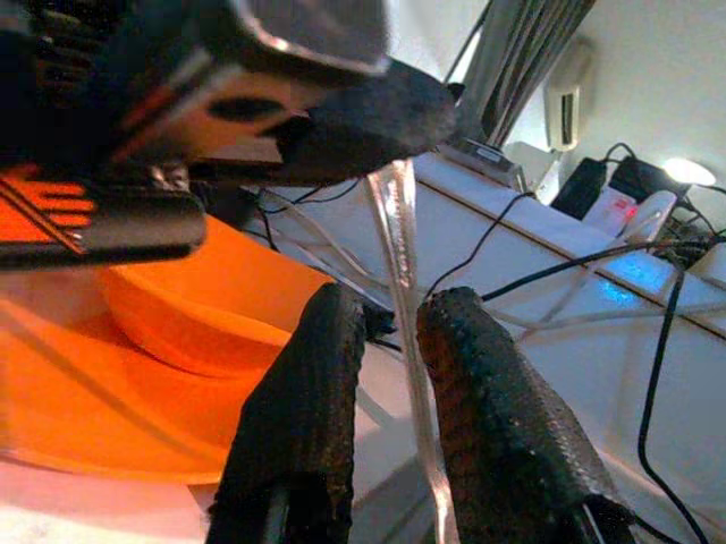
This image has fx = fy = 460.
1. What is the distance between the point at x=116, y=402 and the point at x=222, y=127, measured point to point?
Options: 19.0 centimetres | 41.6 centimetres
19.0 centimetres
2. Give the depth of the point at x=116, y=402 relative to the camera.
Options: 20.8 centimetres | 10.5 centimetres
20.8 centimetres
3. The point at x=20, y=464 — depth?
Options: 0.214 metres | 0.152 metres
0.152 metres
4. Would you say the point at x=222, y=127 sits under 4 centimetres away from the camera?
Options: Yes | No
No
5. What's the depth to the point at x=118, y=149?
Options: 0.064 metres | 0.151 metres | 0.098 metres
0.064 metres
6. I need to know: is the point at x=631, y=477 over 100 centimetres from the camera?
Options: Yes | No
No
